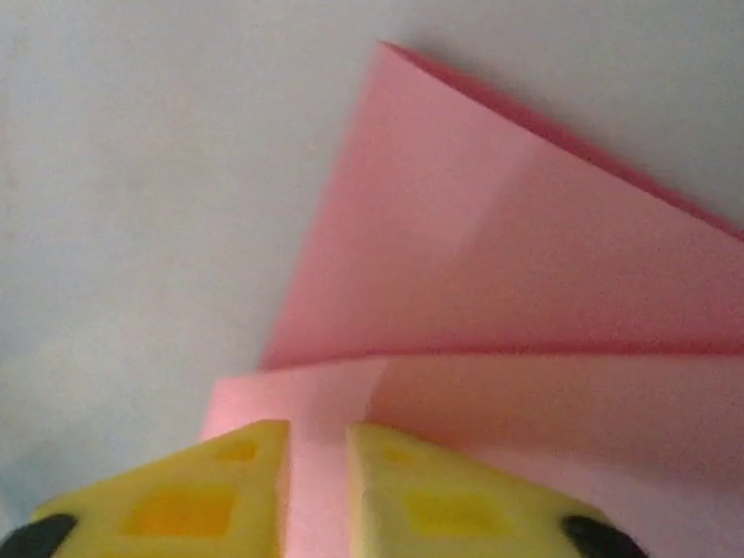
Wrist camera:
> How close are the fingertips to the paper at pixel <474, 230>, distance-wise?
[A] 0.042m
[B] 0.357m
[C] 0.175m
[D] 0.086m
[A]
